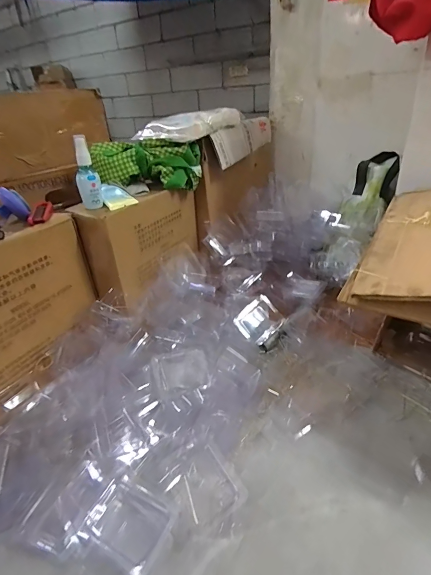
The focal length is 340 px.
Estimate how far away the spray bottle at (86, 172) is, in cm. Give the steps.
Edges: (73, 135), (97, 209)
Physical size: about 13.3 cm
Apparent size = sqrt((97 - 73)^2 + (209 - 135)^2) = 78 px
Distance = focal length * physical size / apparent size = 340 * 13.3 / 78 = 58.0 cm
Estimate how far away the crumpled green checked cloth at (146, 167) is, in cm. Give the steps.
Edges: (91, 160), (201, 166)
Physical size: about 22.6 cm
Apparent size = sqrt((201 - 91)^2 + (166 - 160)^2) = 110 px
Distance = focal length * physical size / apparent size = 340 * 22.6 / 110 = 69.9 cm
